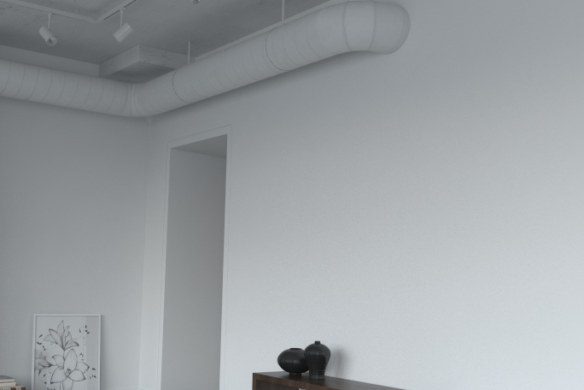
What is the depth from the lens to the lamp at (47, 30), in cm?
557.7
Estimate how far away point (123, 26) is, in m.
5.40
